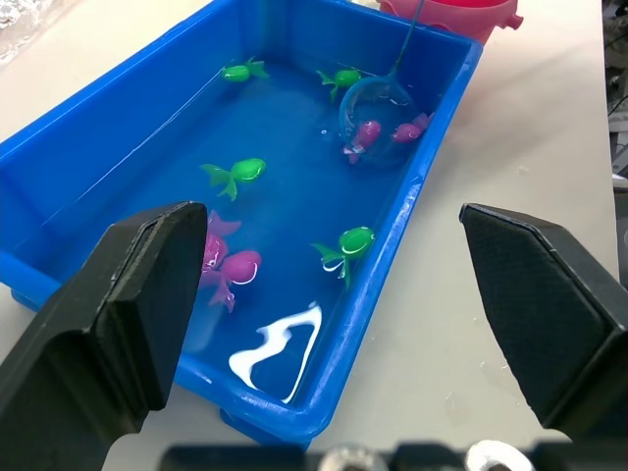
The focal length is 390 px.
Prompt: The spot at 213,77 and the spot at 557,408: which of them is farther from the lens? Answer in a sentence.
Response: The spot at 213,77 is more distant.

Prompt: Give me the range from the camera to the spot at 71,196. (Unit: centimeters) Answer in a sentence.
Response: The depth is 22 cm.

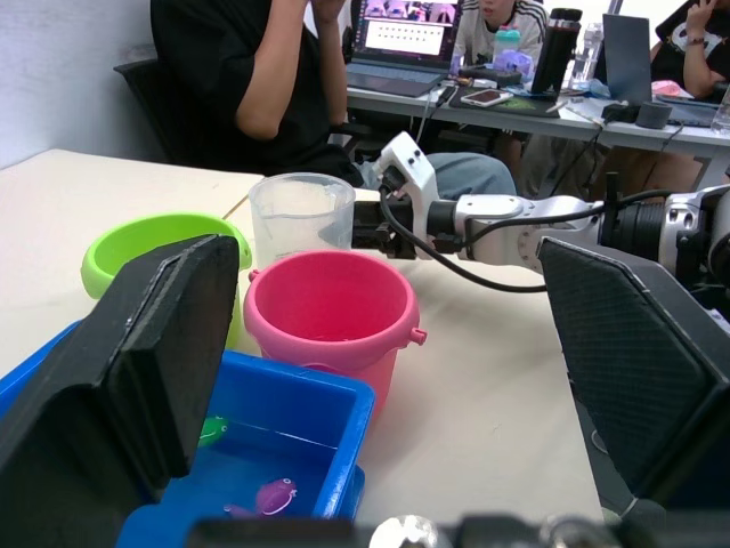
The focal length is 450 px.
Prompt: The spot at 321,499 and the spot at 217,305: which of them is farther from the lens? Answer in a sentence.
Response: The spot at 321,499 is more distant.

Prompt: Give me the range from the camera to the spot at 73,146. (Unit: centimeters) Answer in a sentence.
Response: The depth is 79 cm.

